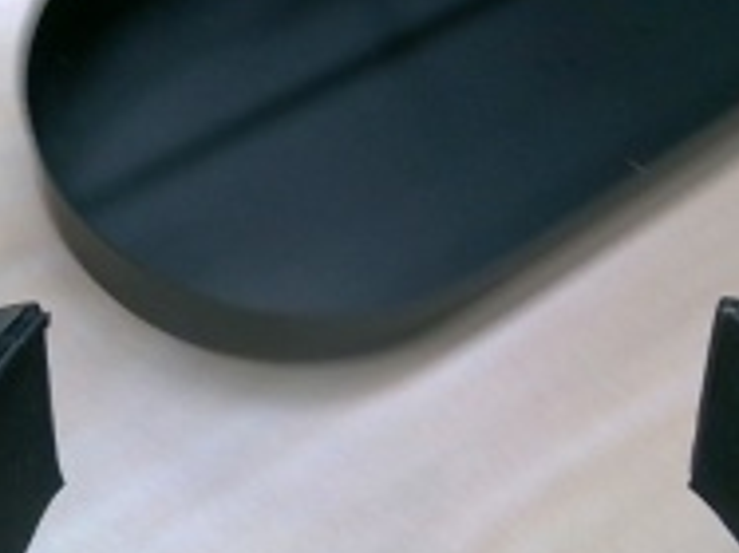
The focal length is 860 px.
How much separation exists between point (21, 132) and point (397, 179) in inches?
4.43

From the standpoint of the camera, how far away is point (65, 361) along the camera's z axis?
0.214 m

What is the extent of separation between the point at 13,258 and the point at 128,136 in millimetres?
51

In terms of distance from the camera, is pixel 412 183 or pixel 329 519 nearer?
pixel 329 519

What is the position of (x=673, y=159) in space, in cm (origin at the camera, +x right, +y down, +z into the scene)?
(8.8, -3.4, 26.0)

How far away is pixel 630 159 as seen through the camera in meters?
0.284

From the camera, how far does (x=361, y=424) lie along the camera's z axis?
0.222m

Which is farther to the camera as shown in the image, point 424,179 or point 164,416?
point 424,179

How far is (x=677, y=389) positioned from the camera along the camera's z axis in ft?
0.806

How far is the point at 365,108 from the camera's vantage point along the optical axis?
27.4 cm

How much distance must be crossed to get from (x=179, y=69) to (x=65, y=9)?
0.126 feet

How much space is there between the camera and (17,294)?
0.721ft

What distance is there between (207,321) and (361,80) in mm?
108

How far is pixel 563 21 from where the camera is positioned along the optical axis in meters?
0.309

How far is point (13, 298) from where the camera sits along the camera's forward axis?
21.9 centimetres

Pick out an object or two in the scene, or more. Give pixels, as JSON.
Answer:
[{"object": "black tray", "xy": [246, 306]}]

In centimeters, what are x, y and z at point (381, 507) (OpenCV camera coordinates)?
(0.3, 5.7, 21.2)
